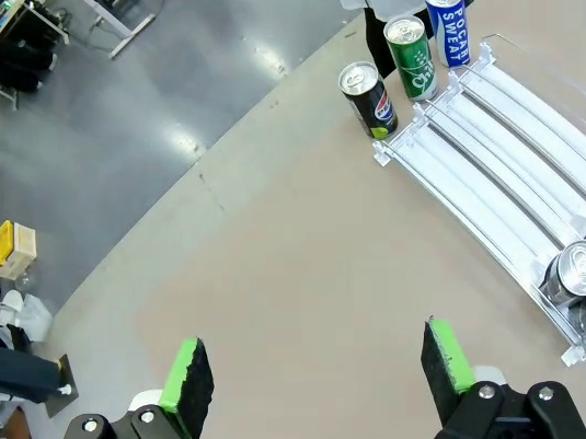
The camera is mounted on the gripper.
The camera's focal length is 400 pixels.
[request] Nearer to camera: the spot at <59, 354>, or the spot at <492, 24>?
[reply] The spot at <492, 24>.
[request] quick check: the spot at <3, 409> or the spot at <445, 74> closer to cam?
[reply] The spot at <445, 74>.
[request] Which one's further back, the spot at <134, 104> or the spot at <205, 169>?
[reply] The spot at <134, 104>.
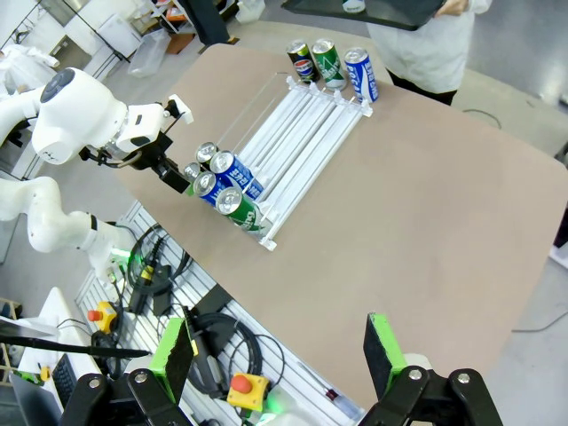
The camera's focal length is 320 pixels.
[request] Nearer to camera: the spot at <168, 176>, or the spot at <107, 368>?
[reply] The spot at <168, 176>.
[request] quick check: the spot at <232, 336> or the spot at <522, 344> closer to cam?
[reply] The spot at <232, 336>.
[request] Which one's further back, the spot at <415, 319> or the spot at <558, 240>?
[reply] The spot at <558, 240>.
